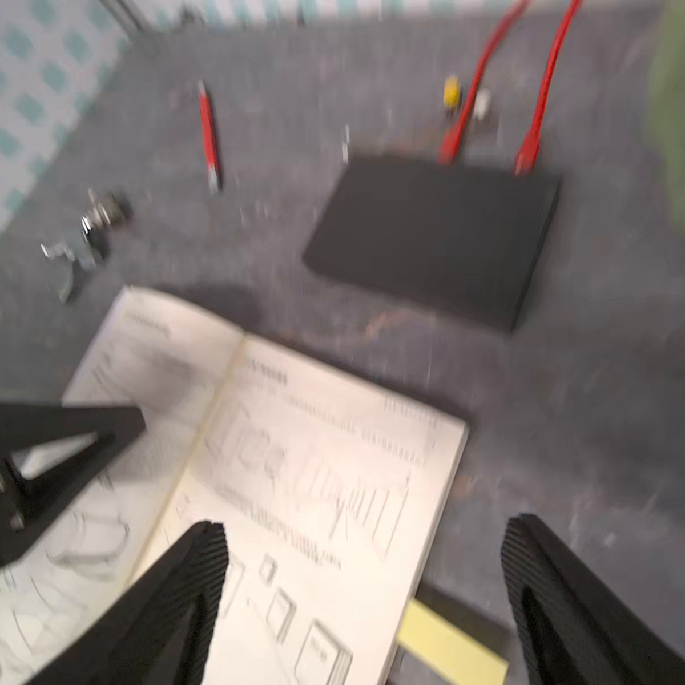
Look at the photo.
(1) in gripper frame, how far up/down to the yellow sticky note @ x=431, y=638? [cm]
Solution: The gripper's vertical error to the yellow sticky note @ x=431, y=638, expressed in its own frame, is 12.8 centimetres down.
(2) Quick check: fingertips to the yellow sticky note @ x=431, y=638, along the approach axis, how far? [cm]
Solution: The forward distance from the fingertips along the gripper's axis to the yellow sticky note @ x=431, y=638 is 4.7 centimetres.
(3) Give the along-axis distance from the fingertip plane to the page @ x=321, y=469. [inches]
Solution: Only counting the approach direction, the page @ x=321, y=469 is forward of the fingertip plane by 4.8 inches.
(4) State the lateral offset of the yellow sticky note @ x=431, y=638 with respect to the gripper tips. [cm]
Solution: The arm's lateral step to align the jaws with the yellow sticky note @ x=431, y=638 is 3.3 centimetres to the right.
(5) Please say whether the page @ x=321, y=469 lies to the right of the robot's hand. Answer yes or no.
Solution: no
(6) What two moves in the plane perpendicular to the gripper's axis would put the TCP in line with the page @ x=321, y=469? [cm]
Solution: The in-plane displacement from the gripper axis to the page @ x=321, y=469 amounts to 2.9 centimetres to the left and 9.7 centimetres down.
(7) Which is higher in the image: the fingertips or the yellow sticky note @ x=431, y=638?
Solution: The fingertips are higher in the image.
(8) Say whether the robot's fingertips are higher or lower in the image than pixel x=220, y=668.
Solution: The robot's fingertips are higher in the image.
